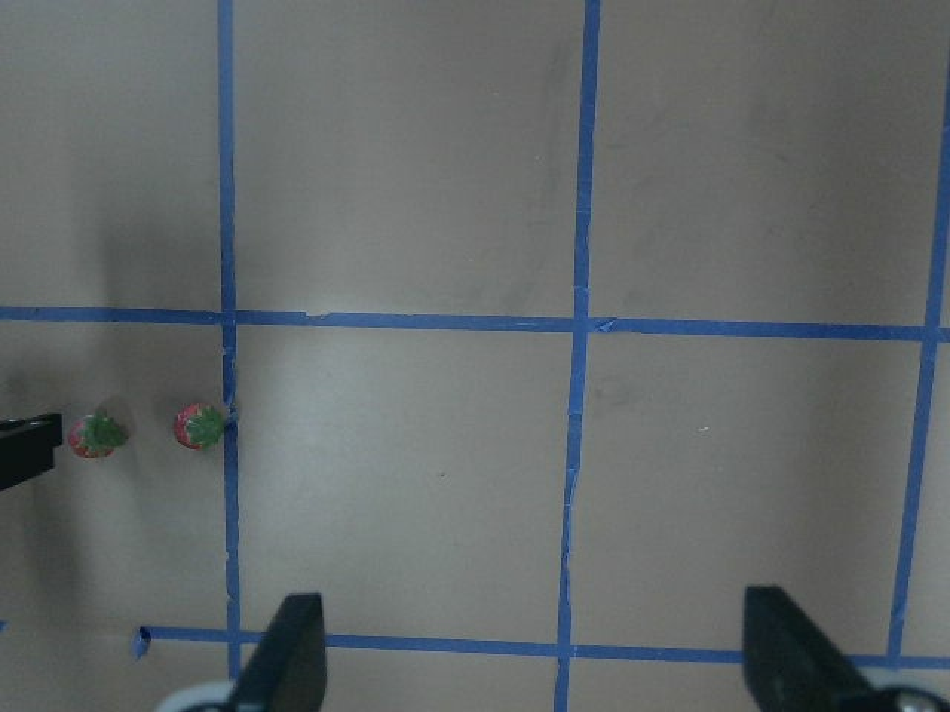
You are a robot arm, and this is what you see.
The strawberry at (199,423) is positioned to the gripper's left.
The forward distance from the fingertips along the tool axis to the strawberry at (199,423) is 30 centimetres.
